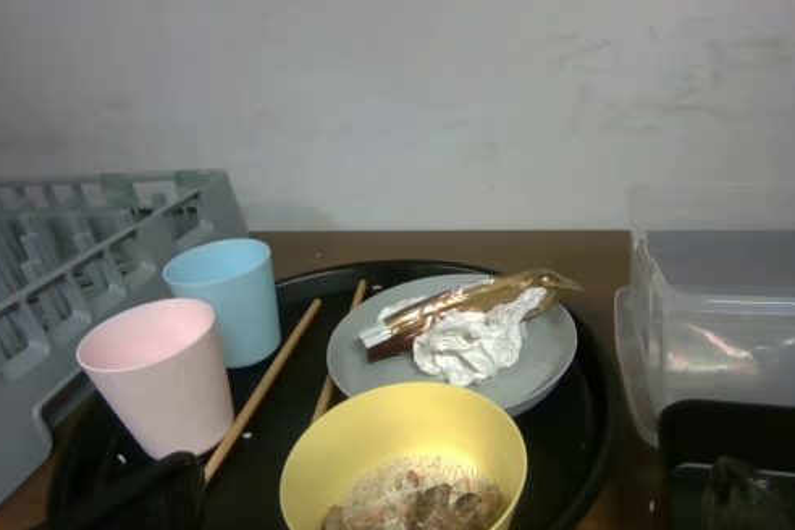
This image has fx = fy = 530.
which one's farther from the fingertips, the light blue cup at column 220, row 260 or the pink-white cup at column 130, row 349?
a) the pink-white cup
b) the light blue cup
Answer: b
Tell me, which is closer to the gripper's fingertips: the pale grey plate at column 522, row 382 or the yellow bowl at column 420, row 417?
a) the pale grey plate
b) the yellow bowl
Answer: b
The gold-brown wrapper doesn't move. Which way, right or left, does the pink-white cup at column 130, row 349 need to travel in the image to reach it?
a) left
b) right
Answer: b
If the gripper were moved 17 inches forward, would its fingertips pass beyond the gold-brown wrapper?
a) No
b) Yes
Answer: b
